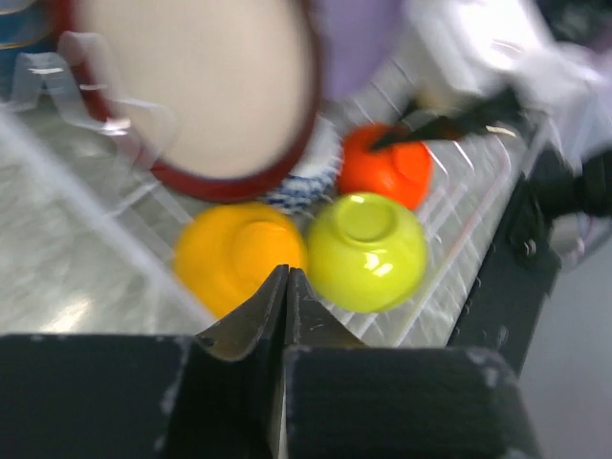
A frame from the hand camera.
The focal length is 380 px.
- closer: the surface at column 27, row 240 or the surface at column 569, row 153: the surface at column 27, row 240
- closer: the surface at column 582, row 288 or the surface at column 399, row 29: the surface at column 399, row 29
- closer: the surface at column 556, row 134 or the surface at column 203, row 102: the surface at column 203, row 102
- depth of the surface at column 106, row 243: 0.307 m
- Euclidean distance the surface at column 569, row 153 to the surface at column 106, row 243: 0.688 m
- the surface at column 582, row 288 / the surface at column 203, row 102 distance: 0.611 m
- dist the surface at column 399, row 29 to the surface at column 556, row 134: 0.476 m
